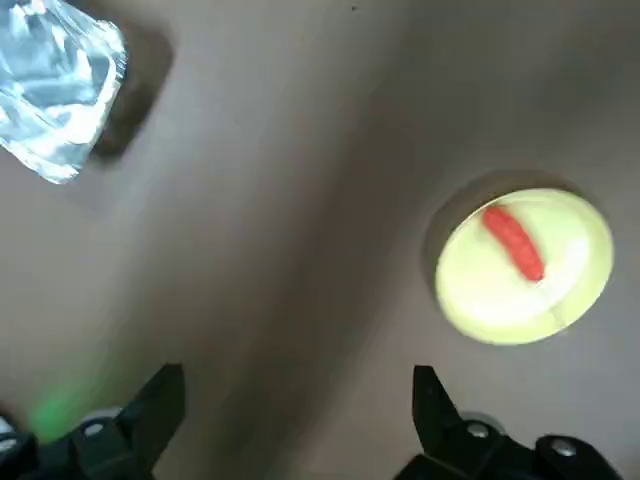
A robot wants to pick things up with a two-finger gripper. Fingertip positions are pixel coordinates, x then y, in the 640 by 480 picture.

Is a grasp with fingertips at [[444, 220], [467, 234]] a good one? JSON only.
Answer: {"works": true}

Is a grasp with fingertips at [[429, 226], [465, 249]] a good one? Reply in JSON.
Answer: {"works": true}

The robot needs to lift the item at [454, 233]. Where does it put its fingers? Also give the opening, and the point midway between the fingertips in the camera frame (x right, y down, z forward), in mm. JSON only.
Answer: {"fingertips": [[447, 216], [470, 232]], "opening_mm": 33, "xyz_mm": [146, -22, 414]}

